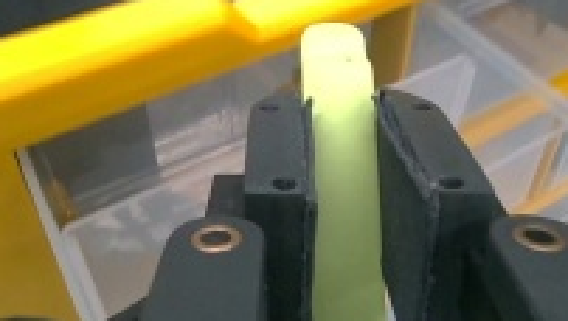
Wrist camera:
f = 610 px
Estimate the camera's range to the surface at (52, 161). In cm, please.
15 cm
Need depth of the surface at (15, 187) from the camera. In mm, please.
132 mm
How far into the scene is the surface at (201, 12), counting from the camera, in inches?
5 in
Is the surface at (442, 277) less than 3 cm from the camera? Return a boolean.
False
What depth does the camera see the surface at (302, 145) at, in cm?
9 cm
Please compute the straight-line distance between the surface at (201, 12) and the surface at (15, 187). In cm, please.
6 cm
